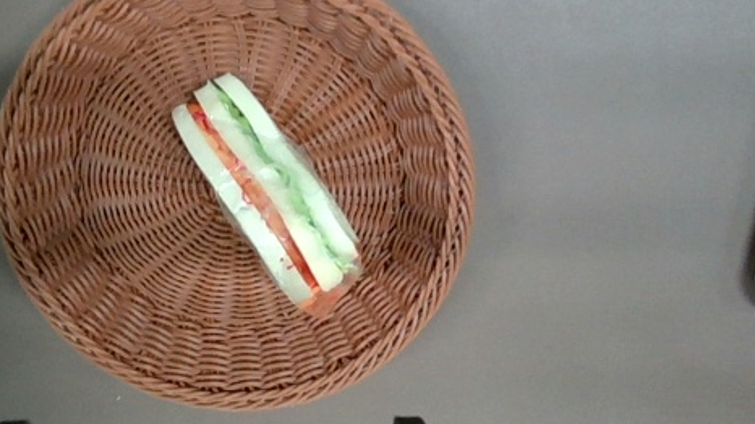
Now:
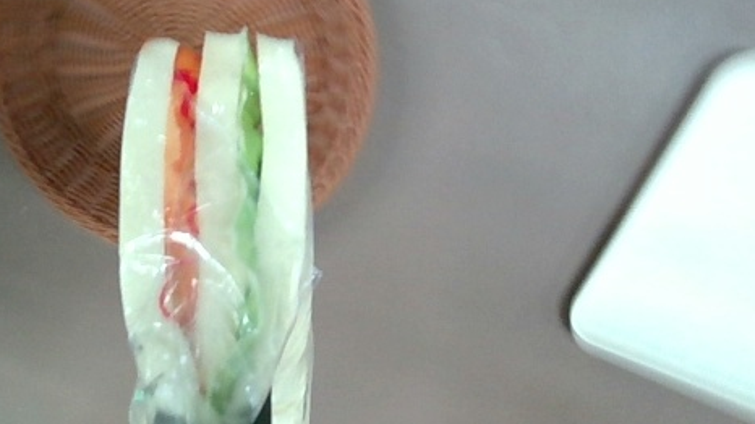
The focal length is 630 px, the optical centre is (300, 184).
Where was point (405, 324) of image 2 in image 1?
[575, 366]
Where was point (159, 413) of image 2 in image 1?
moved
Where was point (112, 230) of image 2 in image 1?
[229, 396]
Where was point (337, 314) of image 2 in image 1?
[496, 383]
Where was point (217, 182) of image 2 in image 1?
moved
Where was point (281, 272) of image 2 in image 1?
moved
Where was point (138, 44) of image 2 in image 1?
[180, 184]
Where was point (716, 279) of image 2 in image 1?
out of view
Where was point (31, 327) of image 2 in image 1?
out of view
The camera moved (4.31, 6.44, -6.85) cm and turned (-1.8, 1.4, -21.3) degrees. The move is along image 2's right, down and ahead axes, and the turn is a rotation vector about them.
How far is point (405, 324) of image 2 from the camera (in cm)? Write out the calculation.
Same point in image 1: (575, 366)
Lens distortion: small
With the camera's turn undone = (575, 366) rotated by (1.8, -1.4, 21.3) degrees = (475, 426)
Disparity in y = 426 - 324 = 102 px
Pixels from centre = 426 - 184 = 242 px
Depth = (focal length * move down - pixels from centre * move ahead) / disparity = (630 * 6.44 - 242 * (-6.85)) / 102 = (4057.2 - (-1657.7)) / 102 = 5714.9 / 102 = 56.0 cm
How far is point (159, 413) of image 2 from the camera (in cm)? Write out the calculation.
Same point in image 1: it moved, so can't triangulate
Estimated depth: about 13.1 cm
